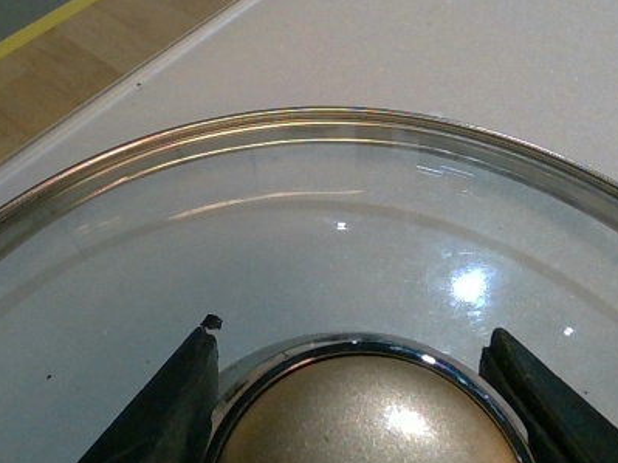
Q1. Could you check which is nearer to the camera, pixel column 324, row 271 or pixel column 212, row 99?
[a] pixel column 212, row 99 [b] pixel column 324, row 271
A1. b

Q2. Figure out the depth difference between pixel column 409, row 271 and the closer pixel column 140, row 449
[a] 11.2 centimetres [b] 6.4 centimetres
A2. a

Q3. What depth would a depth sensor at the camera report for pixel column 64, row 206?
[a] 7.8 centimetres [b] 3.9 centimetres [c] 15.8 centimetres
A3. c

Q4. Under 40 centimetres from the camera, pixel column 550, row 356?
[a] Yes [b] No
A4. a

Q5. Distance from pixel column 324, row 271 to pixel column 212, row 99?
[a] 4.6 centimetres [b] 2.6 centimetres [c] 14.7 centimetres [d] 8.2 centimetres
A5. d

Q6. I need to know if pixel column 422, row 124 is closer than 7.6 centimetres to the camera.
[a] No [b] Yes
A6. a

